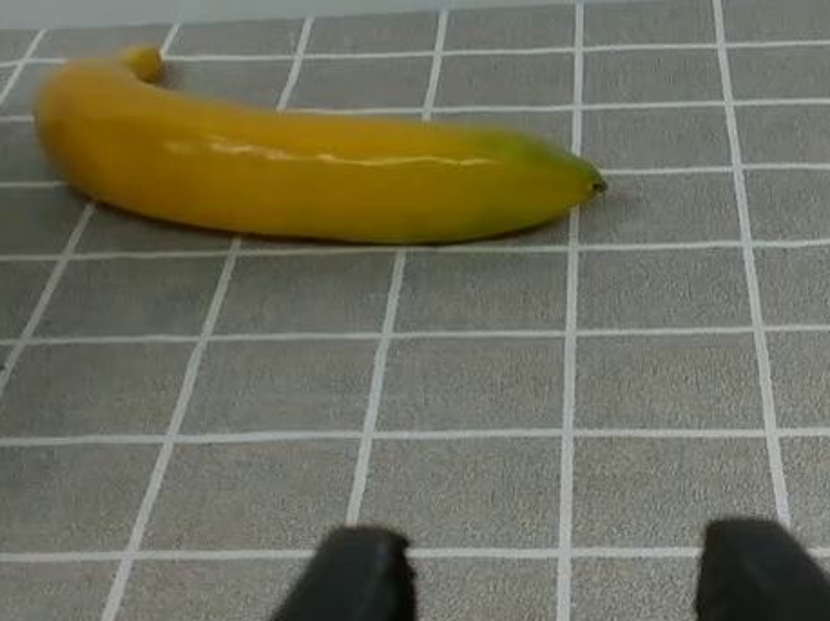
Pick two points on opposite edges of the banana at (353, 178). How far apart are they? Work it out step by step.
Actual size ~ 16.1 cm
Edge pixels: (35, 106), (545, 222)
Size in pixels = sqrt((545 - 35)**2 + (222 - 106)**2) = 523 px
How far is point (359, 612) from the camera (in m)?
0.100
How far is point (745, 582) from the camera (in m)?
0.103
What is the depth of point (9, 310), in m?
0.444
